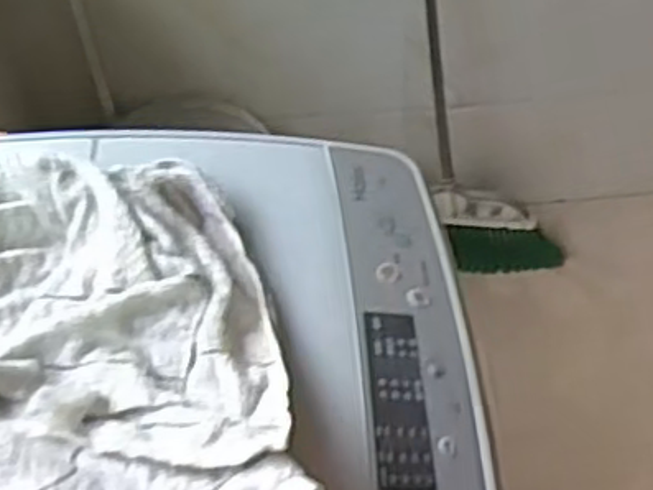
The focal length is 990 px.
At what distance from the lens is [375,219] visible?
2.385 feet

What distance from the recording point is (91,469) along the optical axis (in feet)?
1.807

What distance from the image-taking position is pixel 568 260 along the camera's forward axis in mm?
1859

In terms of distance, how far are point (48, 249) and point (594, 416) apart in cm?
134.5

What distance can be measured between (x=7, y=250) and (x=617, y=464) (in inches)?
54.14

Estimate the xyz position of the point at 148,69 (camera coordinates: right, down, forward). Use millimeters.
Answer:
(-294, -295, 1709)

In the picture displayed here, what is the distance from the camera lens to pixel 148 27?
1.657 meters

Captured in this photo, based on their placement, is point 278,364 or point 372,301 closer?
point 278,364

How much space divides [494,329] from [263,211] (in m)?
1.172

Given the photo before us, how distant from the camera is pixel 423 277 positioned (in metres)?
0.693

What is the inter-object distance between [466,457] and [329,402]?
0.089 m

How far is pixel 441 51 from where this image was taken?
1.615 m

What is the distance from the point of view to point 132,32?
64.75 inches

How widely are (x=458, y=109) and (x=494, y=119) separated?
0.080 metres

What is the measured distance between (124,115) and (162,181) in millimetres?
1091

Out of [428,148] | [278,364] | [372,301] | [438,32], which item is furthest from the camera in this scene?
[428,148]

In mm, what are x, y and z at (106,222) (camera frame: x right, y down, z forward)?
(-139, -15, 662)

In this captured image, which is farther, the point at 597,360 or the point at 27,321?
the point at 597,360

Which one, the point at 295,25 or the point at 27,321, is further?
the point at 295,25

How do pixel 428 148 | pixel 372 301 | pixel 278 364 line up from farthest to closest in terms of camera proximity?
pixel 428 148
pixel 372 301
pixel 278 364

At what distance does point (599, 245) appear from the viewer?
1857mm

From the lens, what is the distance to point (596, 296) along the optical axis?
1.839 metres

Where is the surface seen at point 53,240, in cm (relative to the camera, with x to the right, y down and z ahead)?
(-17.5, -0.3, 67.4)
